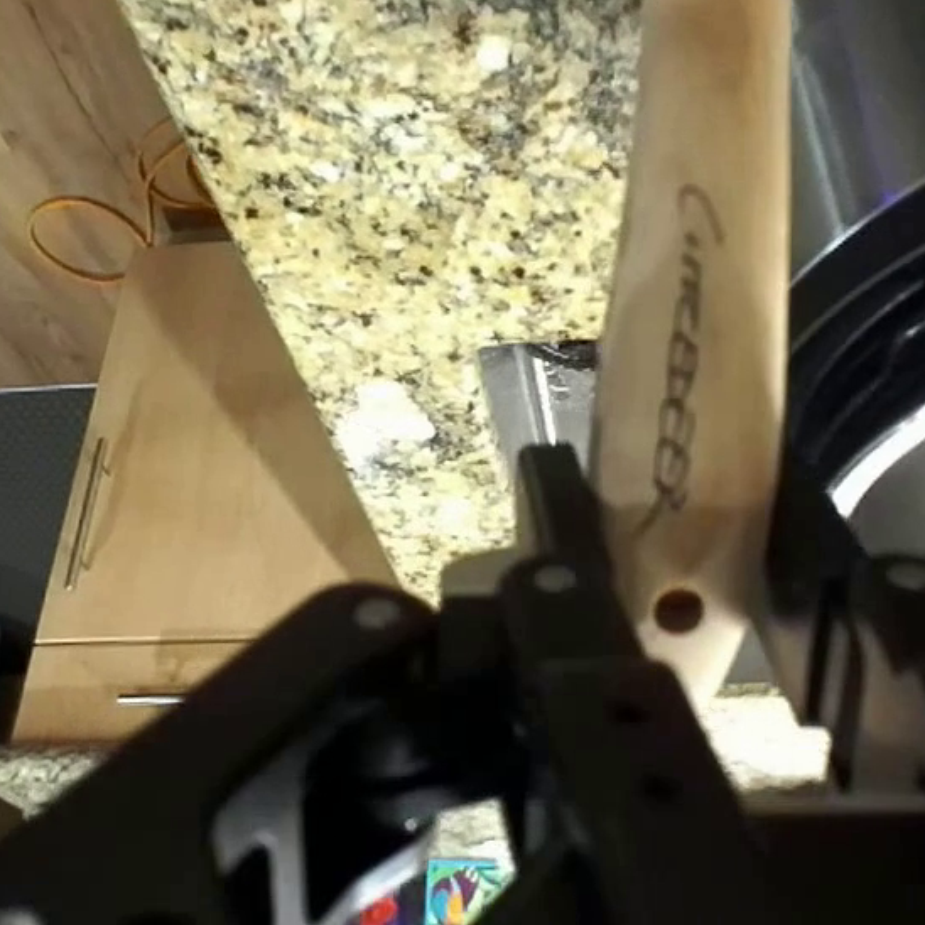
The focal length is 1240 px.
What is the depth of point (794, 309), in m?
0.28
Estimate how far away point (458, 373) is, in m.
0.65
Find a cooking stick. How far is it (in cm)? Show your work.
Location: (691, 341)
Endpoints: (619, 242), (789, 257)
Size in the image = √((789 − 619)² + (257 − 242)²) = 171 px
Real size ≈ 2.1 cm
Distance from the camera = focal length × real size ÷ size in the image = 1240 × 2.1 ÷ 171 = 15.2 cm
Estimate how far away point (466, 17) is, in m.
0.45
